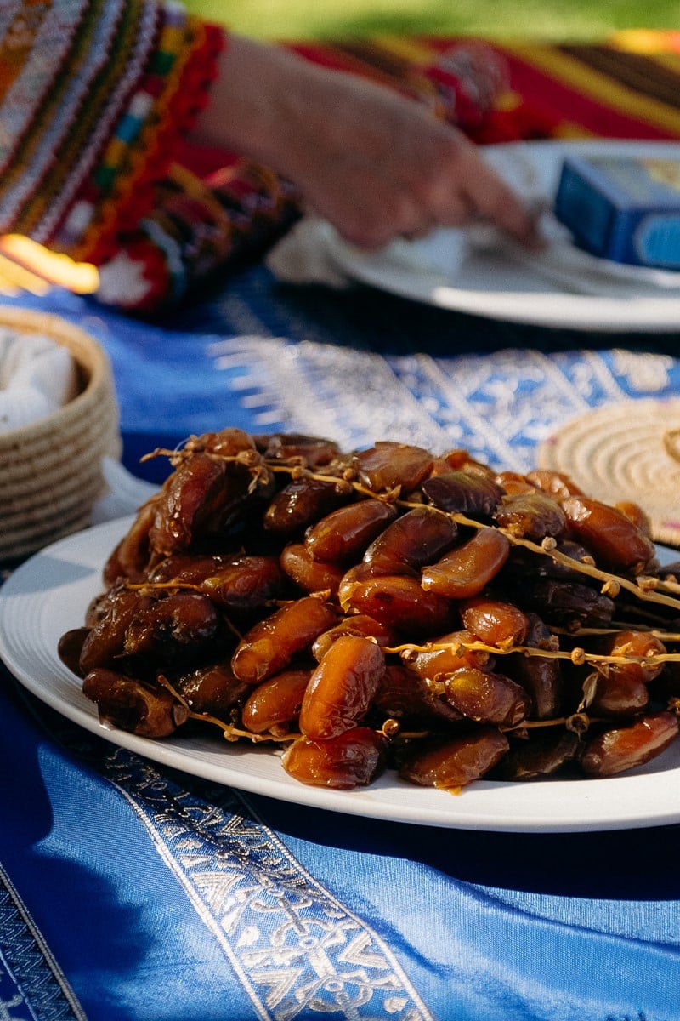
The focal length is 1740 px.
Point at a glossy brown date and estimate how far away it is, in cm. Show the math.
Location: (397, 603)
Opposite edges: (341, 588), (450, 618)
Span in the image = √((450 - 341)² + (618 - 588)²) = 113 px
Real span ≈ 3.7 cm
Depth = focal length × real span / span in the image = 1740 × 3.7 / 113 = 57.0 cm
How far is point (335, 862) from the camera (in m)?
0.56
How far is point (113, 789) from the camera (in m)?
0.58
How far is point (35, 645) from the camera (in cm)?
60.2
